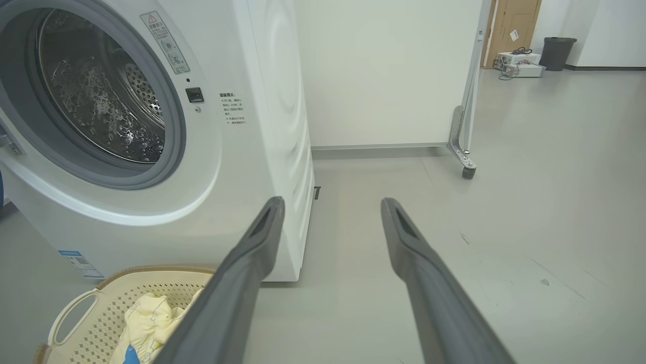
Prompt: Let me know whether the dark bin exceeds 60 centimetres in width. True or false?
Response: false

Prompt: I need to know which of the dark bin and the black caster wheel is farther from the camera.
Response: the dark bin

